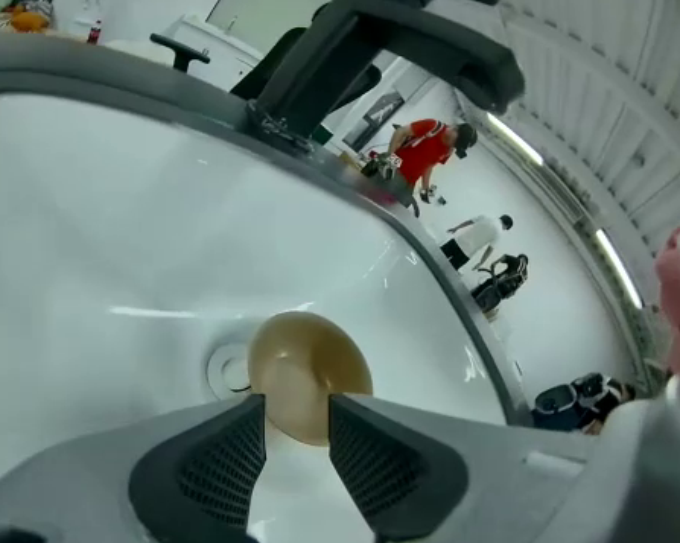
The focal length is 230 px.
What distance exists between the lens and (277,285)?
0.216m

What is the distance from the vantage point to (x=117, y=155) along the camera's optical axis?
7.7 cm

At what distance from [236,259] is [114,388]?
132mm

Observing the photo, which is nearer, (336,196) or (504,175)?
(336,196)

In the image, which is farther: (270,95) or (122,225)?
(270,95)

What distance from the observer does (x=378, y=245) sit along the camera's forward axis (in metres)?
0.283

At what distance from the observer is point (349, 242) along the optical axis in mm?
251

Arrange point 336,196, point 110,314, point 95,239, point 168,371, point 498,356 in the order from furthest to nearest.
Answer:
1. point 498,356
2. point 336,196
3. point 168,371
4. point 110,314
5. point 95,239

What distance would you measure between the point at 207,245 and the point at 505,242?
5027 millimetres

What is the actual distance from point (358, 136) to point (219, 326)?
466.4cm

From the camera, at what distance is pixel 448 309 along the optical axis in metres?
0.286

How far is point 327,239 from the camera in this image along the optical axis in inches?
8.93

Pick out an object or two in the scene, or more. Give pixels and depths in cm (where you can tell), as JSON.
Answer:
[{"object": "drain", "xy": [219, 373], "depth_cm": 16.1}, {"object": "tan bowl", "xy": [308, 364]}, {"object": "white sink", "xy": [43, 236]}, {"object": "black faucet", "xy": [422, 8]}]

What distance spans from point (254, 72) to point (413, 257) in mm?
988

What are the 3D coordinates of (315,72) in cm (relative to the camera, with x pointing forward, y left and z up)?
(13.2, 1.2, 13.9)

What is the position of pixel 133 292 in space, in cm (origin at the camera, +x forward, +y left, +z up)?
(12.2, 14.4, -1.4)

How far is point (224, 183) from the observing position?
131 millimetres

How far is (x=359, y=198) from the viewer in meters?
0.232
